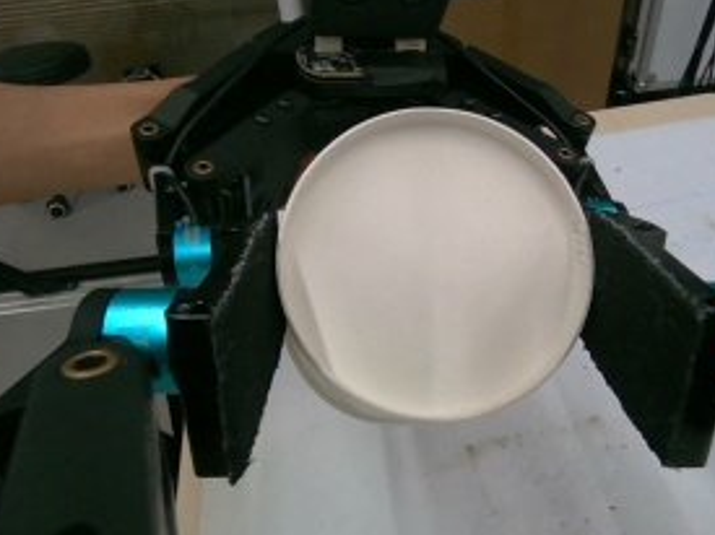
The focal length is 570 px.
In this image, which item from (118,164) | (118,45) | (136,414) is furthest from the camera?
(118,45)

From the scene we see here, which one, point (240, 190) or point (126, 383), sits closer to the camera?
point (126, 383)

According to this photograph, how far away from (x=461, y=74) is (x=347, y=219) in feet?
0.344

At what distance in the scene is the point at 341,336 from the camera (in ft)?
0.315

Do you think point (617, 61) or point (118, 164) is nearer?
point (118, 164)

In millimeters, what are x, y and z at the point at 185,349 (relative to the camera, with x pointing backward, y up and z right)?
(-74, -11, -22)

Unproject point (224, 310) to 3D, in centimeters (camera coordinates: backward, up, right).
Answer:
(-7.7, -0.6, -1.8)

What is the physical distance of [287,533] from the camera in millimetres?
267

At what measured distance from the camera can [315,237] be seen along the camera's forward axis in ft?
0.325

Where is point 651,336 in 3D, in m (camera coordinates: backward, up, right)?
(-0.080, -0.010, 0.043)

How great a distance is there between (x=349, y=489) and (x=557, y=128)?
0.200m

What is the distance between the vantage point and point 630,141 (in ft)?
1.744

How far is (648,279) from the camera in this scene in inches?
3.22

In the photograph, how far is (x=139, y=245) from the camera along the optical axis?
164.4cm

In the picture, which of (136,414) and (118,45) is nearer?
(136,414)

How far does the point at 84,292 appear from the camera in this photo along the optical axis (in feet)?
4.953

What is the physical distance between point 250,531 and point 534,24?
5.957 feet

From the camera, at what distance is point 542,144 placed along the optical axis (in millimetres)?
167

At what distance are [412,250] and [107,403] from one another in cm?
5.4

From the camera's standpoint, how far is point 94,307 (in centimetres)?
8.4

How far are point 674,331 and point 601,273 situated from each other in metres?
0.023

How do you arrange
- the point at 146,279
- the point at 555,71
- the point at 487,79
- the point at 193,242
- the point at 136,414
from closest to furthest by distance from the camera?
1. the point at 136,414
2. the point at 193,242
3. the point at 487,79
4. the point at 146,279
5. the point at 555,71

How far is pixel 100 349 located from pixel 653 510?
26.8 cm
